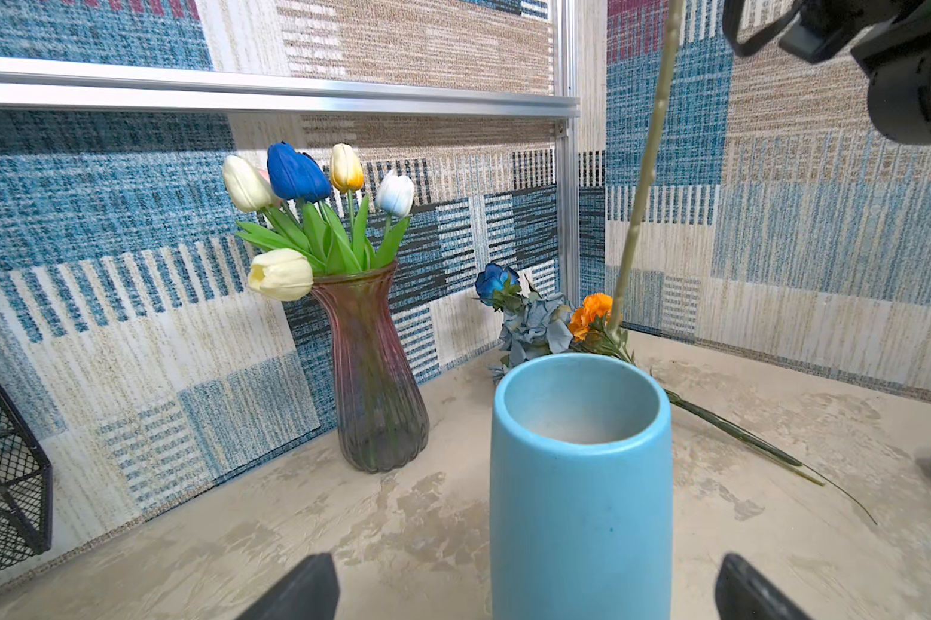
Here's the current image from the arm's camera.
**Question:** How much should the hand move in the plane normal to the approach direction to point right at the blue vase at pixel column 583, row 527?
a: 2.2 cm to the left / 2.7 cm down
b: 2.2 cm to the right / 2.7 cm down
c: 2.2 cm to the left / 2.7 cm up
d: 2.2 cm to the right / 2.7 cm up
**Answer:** b

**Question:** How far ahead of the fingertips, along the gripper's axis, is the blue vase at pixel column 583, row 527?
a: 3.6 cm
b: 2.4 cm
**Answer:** a

